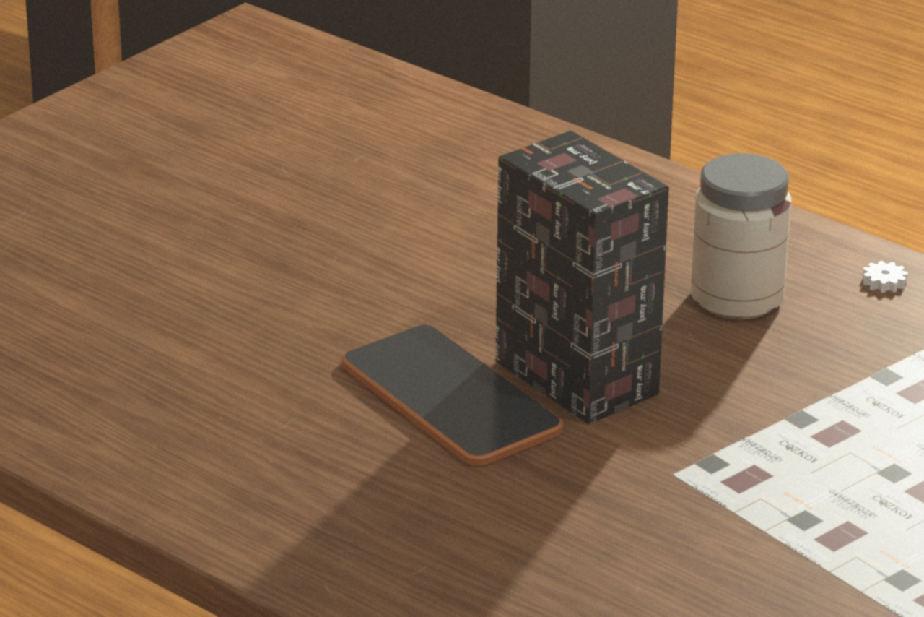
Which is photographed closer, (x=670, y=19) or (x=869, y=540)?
(x=869, y=540)

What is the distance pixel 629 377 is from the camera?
6.418ft

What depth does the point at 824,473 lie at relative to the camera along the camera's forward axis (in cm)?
190.3

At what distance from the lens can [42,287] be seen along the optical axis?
2100mm

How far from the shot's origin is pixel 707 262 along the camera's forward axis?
6.727ft

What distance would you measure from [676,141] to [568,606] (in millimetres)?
1879

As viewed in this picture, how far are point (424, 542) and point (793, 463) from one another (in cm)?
25.5

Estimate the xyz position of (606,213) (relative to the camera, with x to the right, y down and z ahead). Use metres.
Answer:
(0.092, -0.060, 1.875)

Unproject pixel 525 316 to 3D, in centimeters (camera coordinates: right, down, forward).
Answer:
(4.2, 0.6, 197.0)

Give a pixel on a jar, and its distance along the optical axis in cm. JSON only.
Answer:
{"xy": [741, 236], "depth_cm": 202.8}

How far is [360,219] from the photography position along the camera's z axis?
7.178 ft

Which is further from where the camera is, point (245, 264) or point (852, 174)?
point (852, 174)

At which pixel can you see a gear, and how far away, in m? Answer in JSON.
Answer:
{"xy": [884, 277], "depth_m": 2.105}

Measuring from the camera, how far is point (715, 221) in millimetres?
2030

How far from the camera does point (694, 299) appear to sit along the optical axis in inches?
81.83

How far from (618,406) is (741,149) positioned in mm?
1664

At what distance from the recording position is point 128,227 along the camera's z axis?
217.6cm

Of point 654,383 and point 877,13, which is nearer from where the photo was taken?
point 654,383

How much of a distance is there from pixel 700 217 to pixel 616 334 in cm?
15.3
